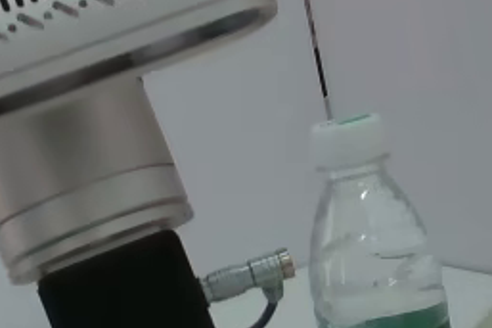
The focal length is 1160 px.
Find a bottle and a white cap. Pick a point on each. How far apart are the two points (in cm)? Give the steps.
Bottle: at (378, 277), depth: about 49.9 cm
White cap: at (347, 142), depth: about 49.3 cm
Offset across the image: about 5.9 cm
Depth offset = 49.9 - 49.3 = 0.6 cm
Distance = sqrt(offset across the image^2 + depth offset^2) = sqrt(5.9^2 + 0.6^2) = 5.9 cm
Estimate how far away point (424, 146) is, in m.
0.91
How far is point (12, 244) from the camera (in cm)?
31.5
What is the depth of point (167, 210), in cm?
32.0
